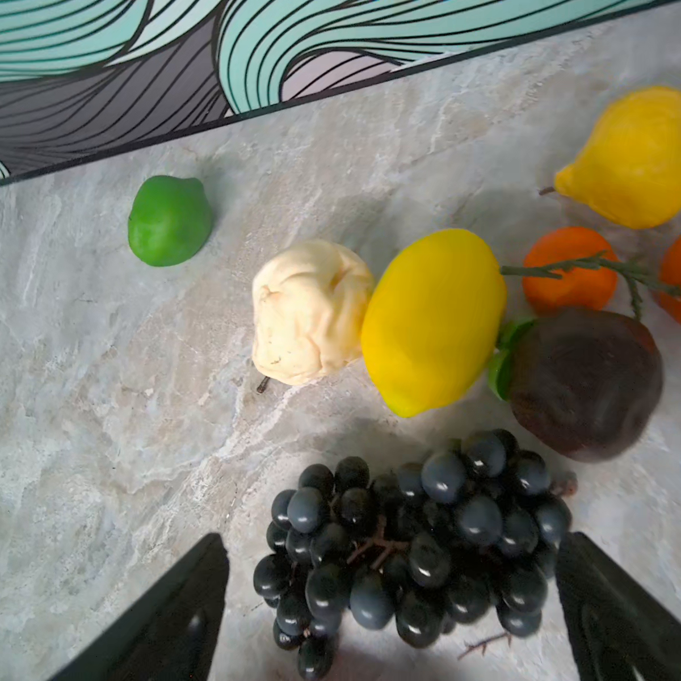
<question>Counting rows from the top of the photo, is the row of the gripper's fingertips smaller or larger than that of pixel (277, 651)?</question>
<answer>smaller</answer>
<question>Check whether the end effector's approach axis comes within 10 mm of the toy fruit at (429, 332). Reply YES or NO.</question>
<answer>NO</answer>
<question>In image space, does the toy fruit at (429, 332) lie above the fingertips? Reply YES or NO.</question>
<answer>YES</answer>
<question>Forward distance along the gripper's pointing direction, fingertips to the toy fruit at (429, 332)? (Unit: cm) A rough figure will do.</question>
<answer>9 cm</answer>
